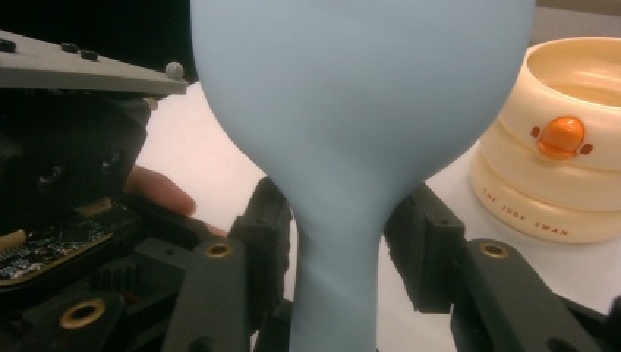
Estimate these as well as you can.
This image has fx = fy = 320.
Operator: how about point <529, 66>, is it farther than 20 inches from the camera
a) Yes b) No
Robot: b
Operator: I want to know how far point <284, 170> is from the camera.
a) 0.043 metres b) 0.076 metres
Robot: b
